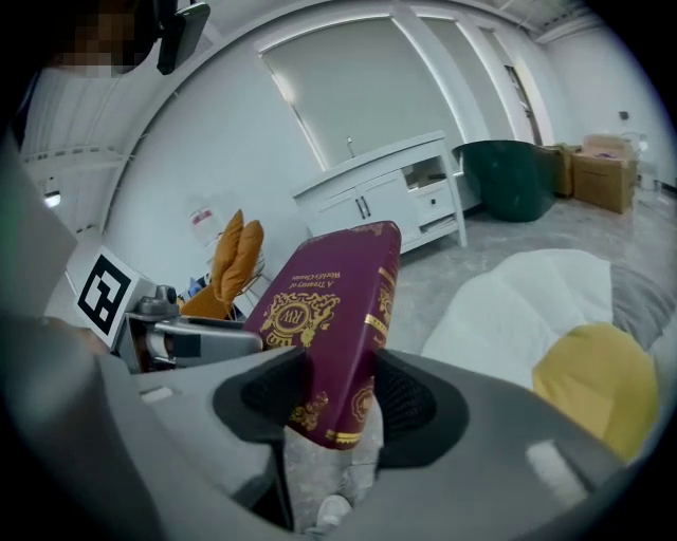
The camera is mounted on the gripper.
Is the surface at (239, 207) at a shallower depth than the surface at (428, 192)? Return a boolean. False
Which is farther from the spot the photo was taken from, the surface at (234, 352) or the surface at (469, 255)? The surface at (469, 255)
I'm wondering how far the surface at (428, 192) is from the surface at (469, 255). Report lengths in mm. 470 millimetres
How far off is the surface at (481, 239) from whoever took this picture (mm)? 912 millimetres
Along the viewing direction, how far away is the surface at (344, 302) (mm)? 113 millimetres
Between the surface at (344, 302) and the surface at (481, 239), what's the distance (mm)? 1317 millimetres
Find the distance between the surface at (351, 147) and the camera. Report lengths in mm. 1044 millimetres
